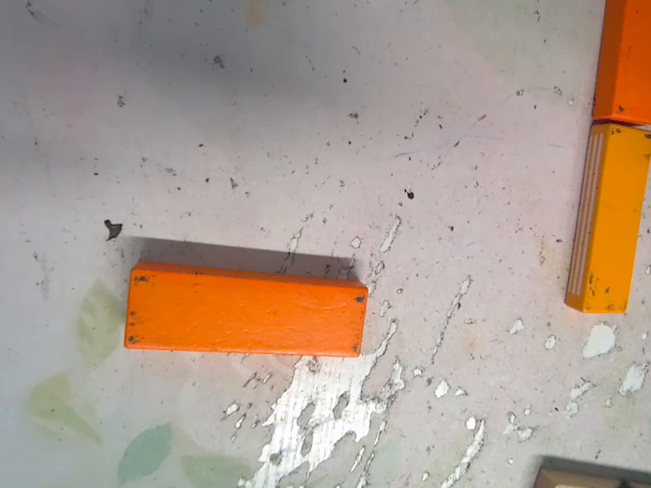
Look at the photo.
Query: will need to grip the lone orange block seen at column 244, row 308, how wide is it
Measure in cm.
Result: 3.0cm
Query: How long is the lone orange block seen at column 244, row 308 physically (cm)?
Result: 8.8cm
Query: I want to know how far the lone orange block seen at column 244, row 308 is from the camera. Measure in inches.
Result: 7.1in
